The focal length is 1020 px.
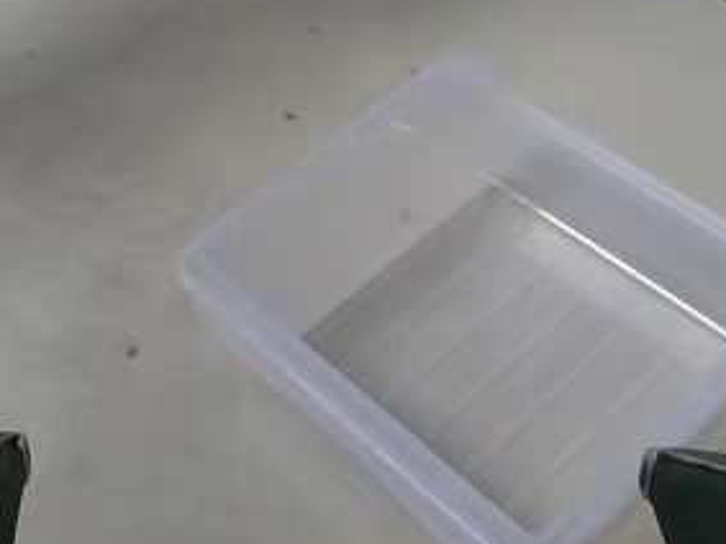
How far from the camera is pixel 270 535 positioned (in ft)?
0.720

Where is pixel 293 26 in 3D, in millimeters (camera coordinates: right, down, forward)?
(-23, -77, 329)

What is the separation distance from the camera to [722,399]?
230mm

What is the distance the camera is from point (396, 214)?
10.92 inches

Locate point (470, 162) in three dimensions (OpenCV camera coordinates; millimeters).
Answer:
(29, -29, 289)

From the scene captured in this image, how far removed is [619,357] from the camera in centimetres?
24.7

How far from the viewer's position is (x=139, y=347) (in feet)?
0.832

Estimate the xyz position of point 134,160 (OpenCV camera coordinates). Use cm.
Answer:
(-6.7, -3.2, 29.5)

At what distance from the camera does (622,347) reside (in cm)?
24.9

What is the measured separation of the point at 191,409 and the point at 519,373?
0.259 feet

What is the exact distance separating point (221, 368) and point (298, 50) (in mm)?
118

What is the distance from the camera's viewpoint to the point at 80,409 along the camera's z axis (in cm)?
24.2

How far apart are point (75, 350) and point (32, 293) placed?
0.080ft

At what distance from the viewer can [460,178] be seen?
0.285 meters

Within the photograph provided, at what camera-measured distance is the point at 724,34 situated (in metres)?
0.319
